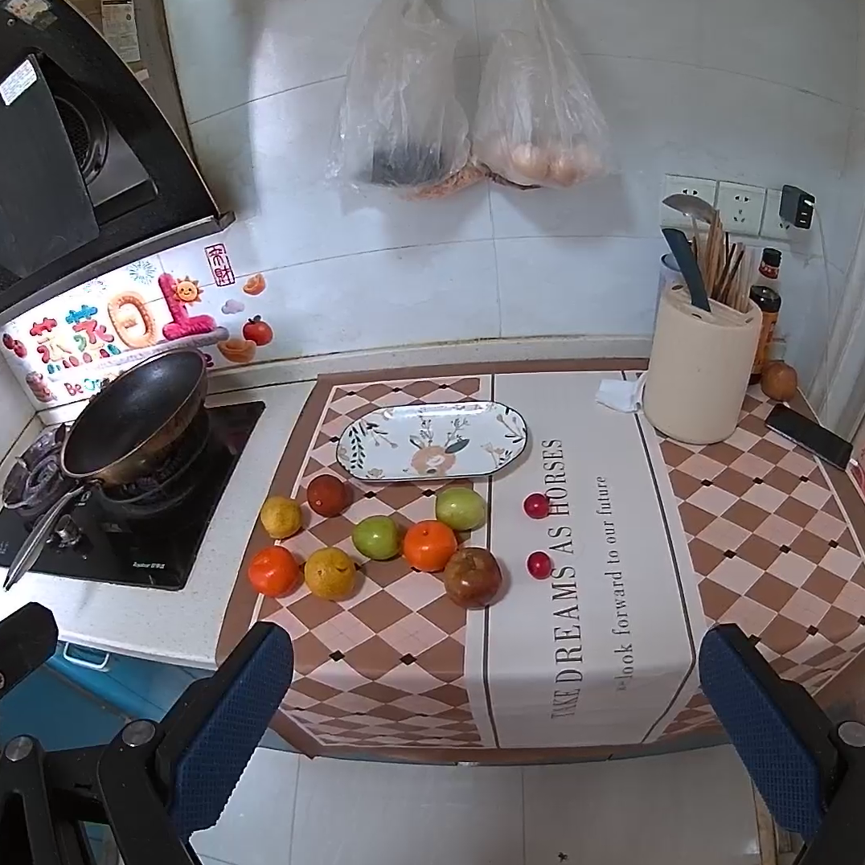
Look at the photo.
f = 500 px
Operator: Which way would a fan aimed from the phone at the brown fruit @ 330,495 push the air, left or right as seen by the camera?
Robot: Left
Operator: If the image were rotated by 180 degrees, would the phone lie to the left or right of the black wok?
Robot: Left
Operator: If this image were mirrored top-to-bottom, would the black wok then be to the right or left of the brown fruit @ 330,495?
Robot: Left
